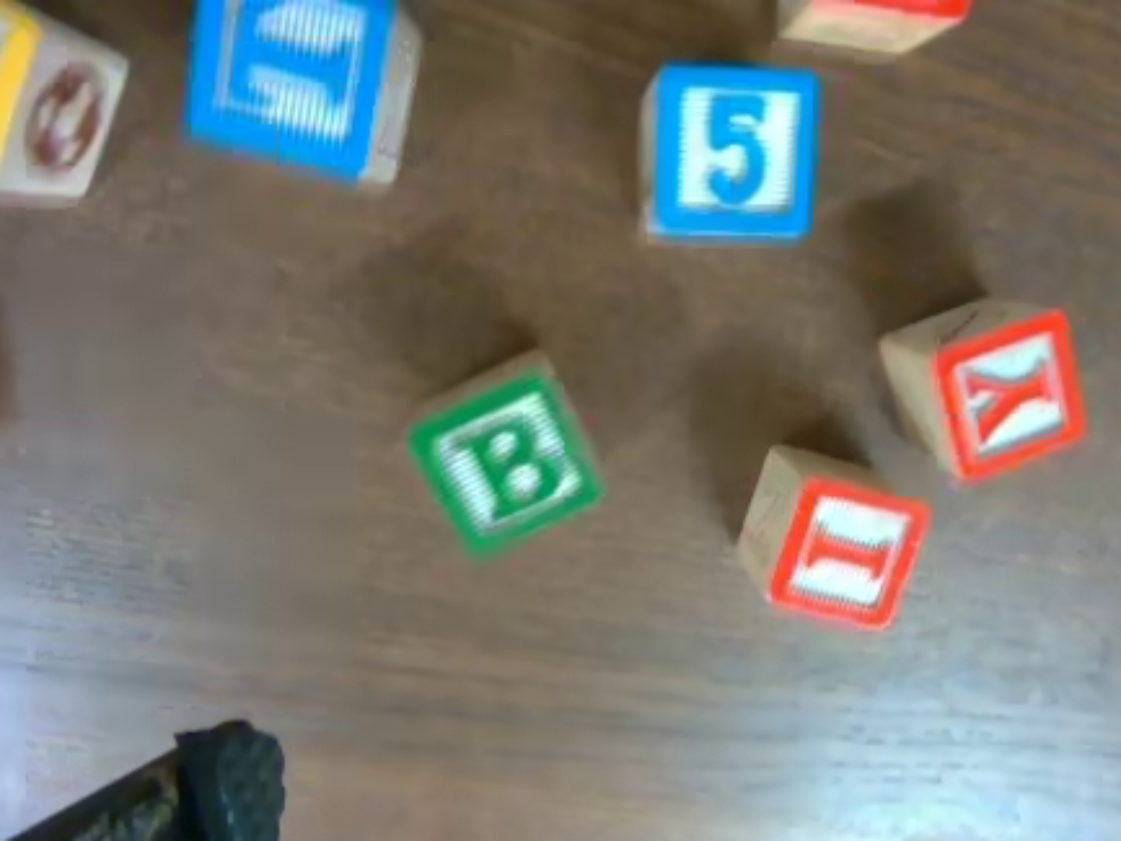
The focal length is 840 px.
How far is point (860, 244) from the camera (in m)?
0.20
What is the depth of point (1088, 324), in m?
0.21
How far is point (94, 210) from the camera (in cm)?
17.1
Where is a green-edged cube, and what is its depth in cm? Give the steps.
Pixel: (500, 451)
Opposite edges: (468, 385), (540, 528)
Span in pixels = sqrt((540 - 468)^2 + (528 - 385)^2) = 160 px
Physical span ≈ 3.2 cm
Depth = focal length * physical span / span in pixels = 840 * 3.2 / 160 = 16.8 cm
